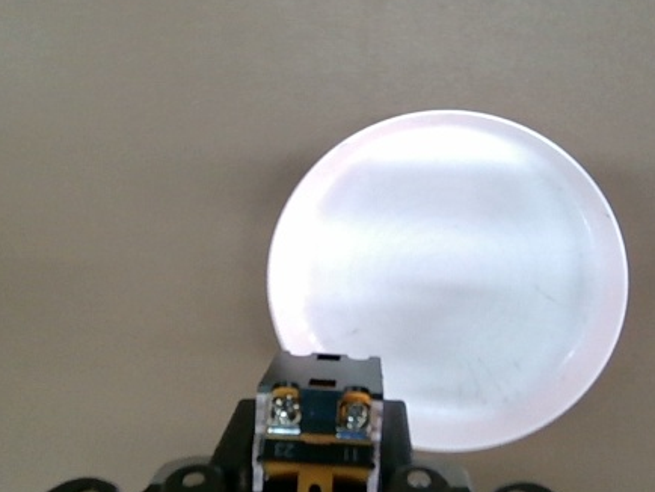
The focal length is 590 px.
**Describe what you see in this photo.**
A round white plate sits on a plain brownish-grey surface, with light reflecting off it. At the bottom, a small black and orange block with two metal screws is between the dark parts of a gripper, overlapping the plate's lower edge.

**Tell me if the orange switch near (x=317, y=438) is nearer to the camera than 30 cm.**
yep

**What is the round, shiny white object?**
A plate

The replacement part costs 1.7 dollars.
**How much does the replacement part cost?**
1.7 dollars

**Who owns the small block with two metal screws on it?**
I can't tell from the photo who owns it.

